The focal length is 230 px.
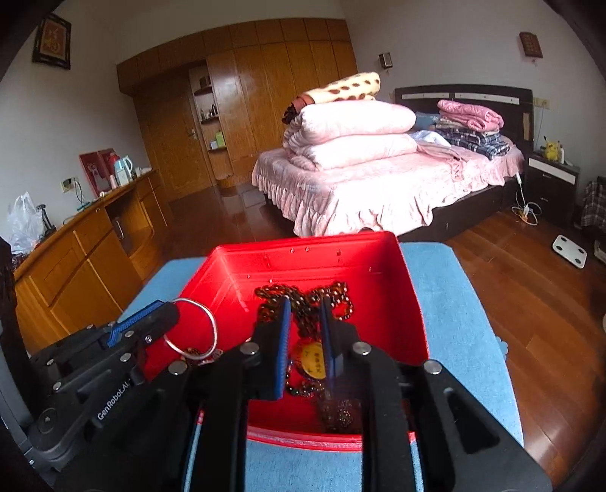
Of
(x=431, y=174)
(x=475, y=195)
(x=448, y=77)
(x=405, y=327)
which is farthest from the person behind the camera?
(x=448, y=77)

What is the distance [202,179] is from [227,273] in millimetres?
3674

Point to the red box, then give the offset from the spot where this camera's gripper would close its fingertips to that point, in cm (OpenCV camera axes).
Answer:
(382,273), offset (10.4, -0.4, 16.7)

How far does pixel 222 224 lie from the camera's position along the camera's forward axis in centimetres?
210.1

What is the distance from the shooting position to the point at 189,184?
342.9cm

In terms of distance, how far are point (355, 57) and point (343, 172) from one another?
3424 millimetres

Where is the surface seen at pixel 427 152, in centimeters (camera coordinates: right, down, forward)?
(69.2, -53.5, 108.9)

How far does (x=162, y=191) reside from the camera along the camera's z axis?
7.098ft

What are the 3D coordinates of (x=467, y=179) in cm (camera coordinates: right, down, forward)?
(91.7, -38.6, 101.9)

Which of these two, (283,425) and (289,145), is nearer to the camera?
(283,425)

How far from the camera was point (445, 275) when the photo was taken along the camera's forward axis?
280mm

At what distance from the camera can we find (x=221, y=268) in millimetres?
326

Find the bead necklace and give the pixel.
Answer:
(303,299)

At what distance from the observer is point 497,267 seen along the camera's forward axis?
0.897m

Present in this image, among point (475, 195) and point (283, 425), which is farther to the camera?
point (475, 195)

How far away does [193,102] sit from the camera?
2779mm

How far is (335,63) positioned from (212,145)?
232.9 cm

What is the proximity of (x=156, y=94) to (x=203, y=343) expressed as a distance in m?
4.079

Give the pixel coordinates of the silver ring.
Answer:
(191, 327)

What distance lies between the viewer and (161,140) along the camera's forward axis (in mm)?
2948
